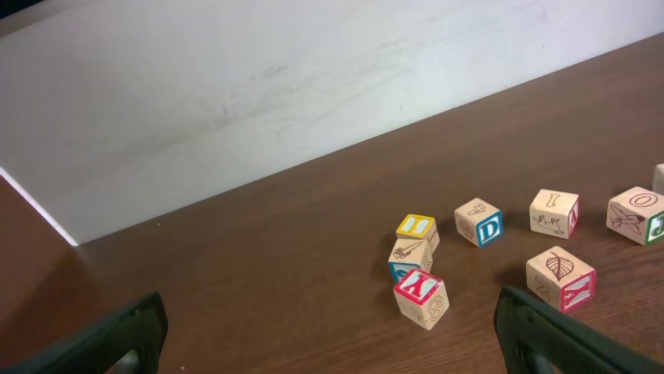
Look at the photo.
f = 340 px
Input: 400mm — is pixel column 113, row 182 closer than that to the camera?
Output: No
Input: Find the yellow-faced cube and give the pixel.
Output: column 416, row 225
Input: the depth at pixel column 335, row 78?
Output: 572mm
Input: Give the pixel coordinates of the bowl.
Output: No bowl visible
Input: Find the white wall and give the pixel.
Output: column 259, row 94
